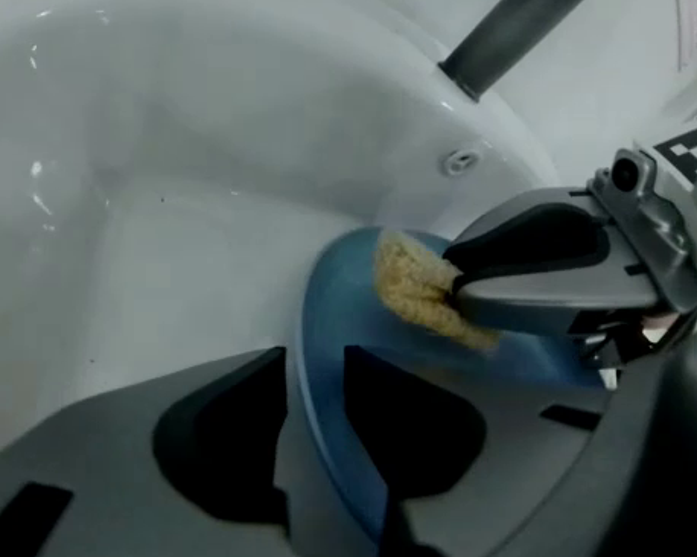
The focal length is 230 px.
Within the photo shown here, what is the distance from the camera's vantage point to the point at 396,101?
107 millimetres

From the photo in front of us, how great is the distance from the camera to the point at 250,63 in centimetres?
6.9

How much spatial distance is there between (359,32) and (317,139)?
70mm

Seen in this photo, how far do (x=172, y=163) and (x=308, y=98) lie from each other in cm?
8.8

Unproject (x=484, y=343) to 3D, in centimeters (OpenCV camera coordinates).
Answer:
(7.6, 3.7, 12.4)

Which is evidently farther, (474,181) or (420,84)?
(474,181)

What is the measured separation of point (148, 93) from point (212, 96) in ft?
0.107

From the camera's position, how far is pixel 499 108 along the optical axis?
0.609ft

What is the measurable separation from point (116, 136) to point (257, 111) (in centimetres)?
7.9

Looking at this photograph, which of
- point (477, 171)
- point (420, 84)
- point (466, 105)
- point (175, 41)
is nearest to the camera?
point (175, 41)

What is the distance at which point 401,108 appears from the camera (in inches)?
4.39

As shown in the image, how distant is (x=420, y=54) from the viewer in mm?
119

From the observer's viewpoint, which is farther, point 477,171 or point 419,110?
point 477,171

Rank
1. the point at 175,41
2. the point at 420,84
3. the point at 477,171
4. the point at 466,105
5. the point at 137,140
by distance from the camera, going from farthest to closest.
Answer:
the point at 477,171 → the point at 466,105 → the point at 420,84 → the point at 137,140 → the point at 175,41

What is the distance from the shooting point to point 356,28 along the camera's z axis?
0.085m

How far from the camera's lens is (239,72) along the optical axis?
2.79 inches

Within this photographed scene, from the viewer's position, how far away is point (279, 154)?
117 mm

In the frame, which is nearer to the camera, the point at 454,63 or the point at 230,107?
the point at 230,107

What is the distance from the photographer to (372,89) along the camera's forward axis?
98 millimetres

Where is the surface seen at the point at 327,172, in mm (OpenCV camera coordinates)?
(-12, -68, 137)

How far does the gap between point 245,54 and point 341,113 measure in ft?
0.191

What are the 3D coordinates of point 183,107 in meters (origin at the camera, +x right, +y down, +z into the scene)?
(-0.079, -0.083, 0.074)

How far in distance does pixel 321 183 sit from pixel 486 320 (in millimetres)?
123
